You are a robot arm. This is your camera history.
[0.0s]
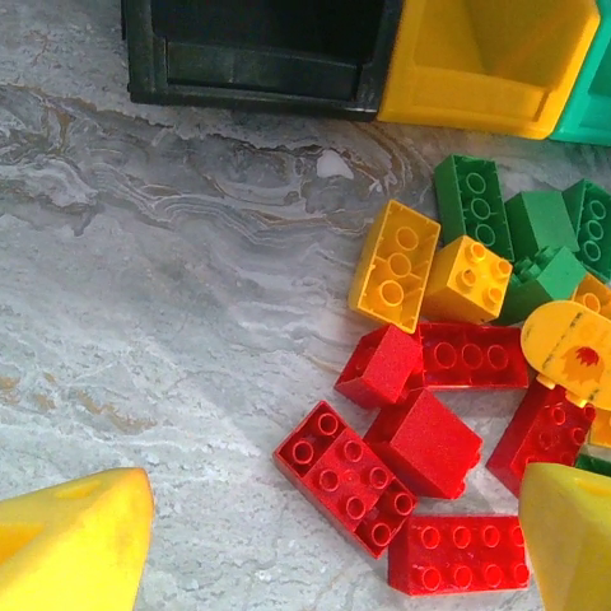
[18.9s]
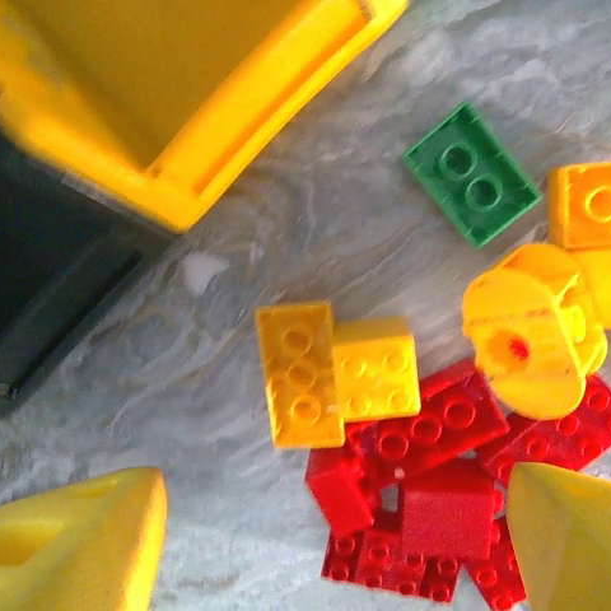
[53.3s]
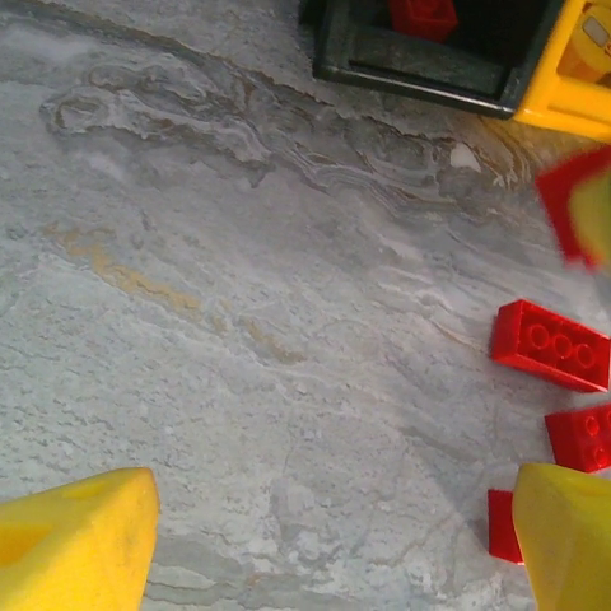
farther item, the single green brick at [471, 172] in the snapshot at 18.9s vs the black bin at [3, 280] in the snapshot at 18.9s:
The black bin
